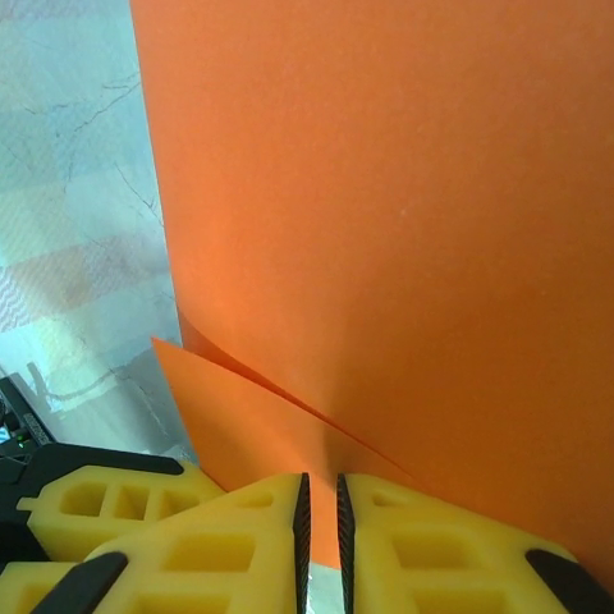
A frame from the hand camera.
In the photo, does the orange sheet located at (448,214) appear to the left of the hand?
no
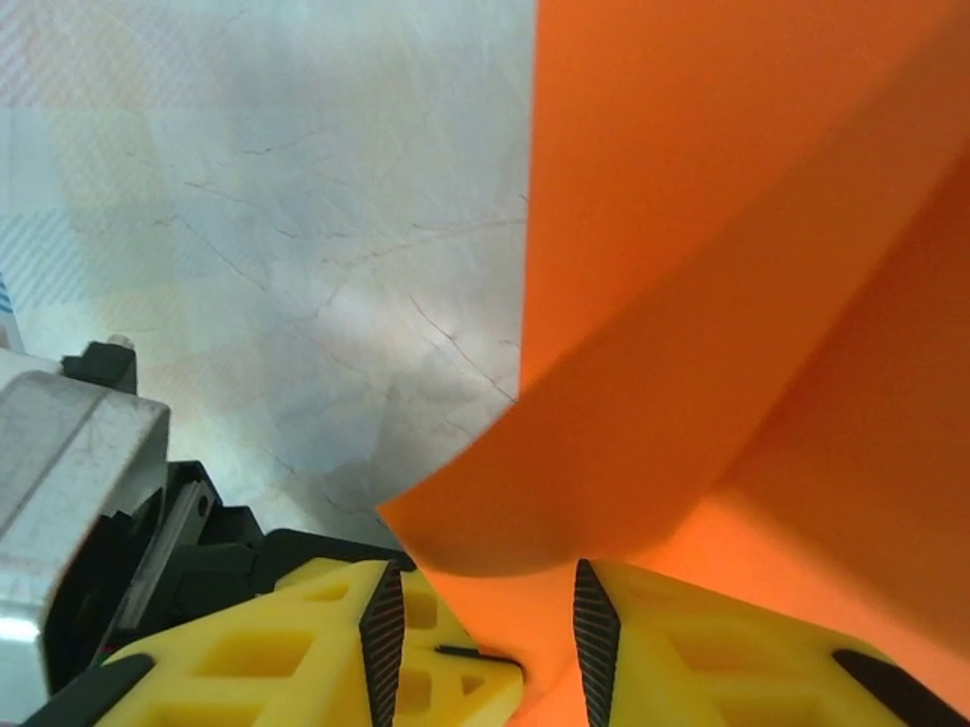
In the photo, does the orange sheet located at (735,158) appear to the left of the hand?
no
